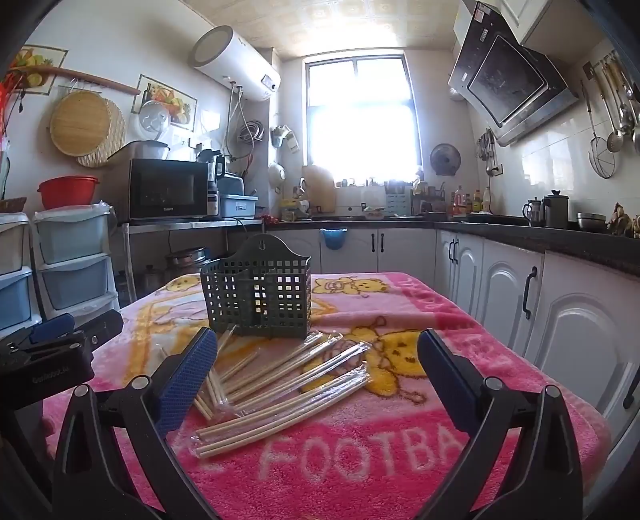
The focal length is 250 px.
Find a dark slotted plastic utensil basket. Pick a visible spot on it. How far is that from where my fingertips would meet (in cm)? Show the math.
Where the fingertips would meet: pixel (319, 330), depth ≈ 12.9 cm
Dark slotted plastic utensil basket: pixel (259, 289), depth ≈ 38.3 cm
Forward = object depth - fingertip depth = 38.3 - 12.9 = 25.4 cm
Right of the fingertips ≈ -9.4 cm
Down from the fingertips ≈ 0.6 cm
Distance = √(forward² + right² + down²) = √(25.4² + (-9.4)² + 0.6²) = 27.1 cm
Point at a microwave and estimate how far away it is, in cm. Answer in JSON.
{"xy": [141, 188], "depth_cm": 77.9}
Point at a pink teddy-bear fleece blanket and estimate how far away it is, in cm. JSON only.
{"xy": [376, 454], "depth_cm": 15.0}
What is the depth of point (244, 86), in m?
1.582
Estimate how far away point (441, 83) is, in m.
1.743
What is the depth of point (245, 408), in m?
0.207
